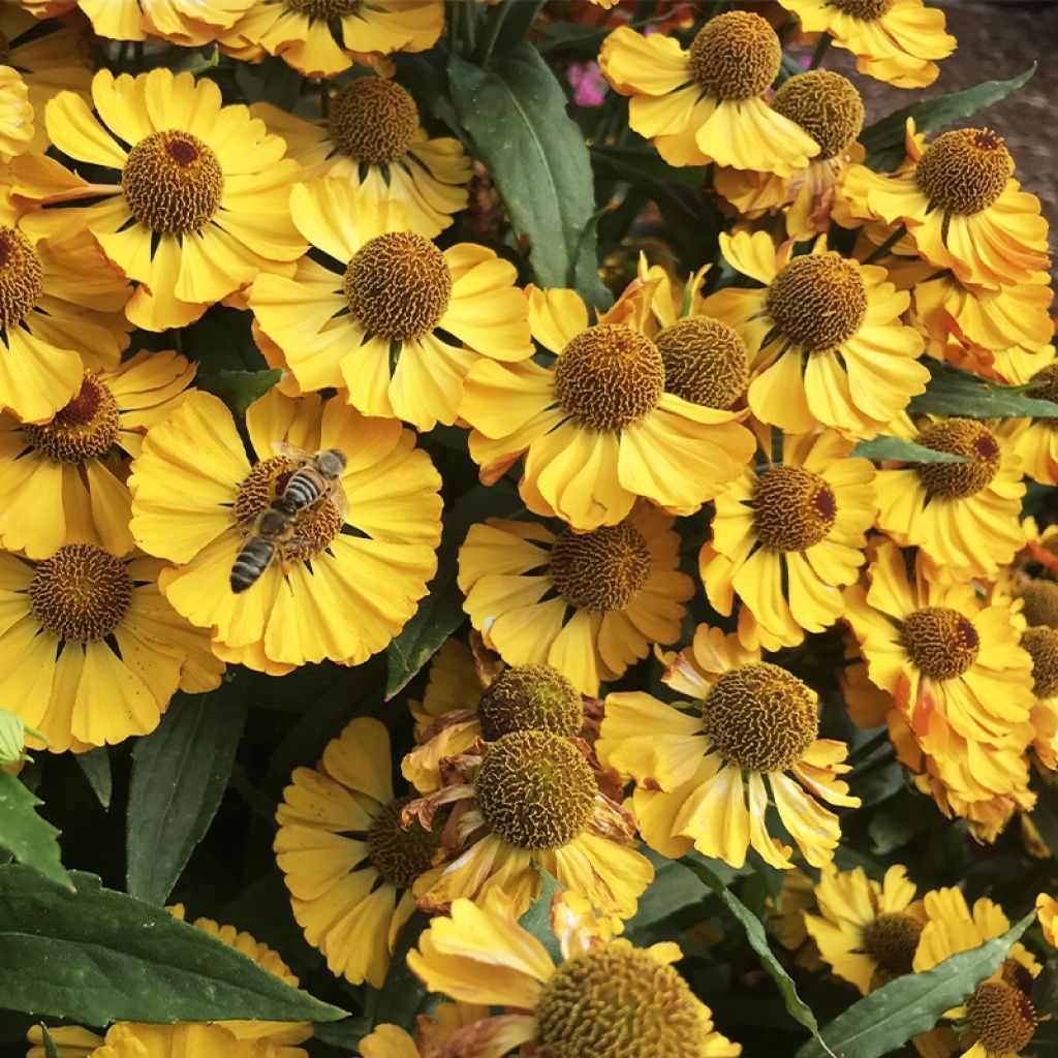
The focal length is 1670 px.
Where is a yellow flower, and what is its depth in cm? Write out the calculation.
Pixel: (321, 555)
Edges: (133, 470), (428, 580)
Size in the image = sqrt((428 - 133)^2 + (580 - 470)^2) = 315 px
Actual size ≈ 4.8 cm
Depth = focal length * actual size / size in the image = 1670 * 4.8 / 315 = 25.4 cm
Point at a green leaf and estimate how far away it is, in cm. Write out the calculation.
Pixel: (533, 164)
Edges: (495, 69), (592, 304)
Size in the image = sqrt((592 - 495)^2 + (304 - 69)^2) = 254 px
Actual size ≈ 4.6 cm
Depth = focal length * actual size / size in the image = 1670 * 4.6 / 254 = 30.2 cm
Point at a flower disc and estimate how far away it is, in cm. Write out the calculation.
Pixel: (535, 789)
Edges: (489, 747), (581, 832)
Size in the image = sqrt((581 - 489)^2 + (832 - 747)^2) = 125 px
Actual size ≈ 1.8 cm
Depth = focal length * actual size / size in the image = 1670 * 1.8 / 125 = 24.0 cm
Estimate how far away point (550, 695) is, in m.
0.258
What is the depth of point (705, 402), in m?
0.279
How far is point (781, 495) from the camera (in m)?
0.283
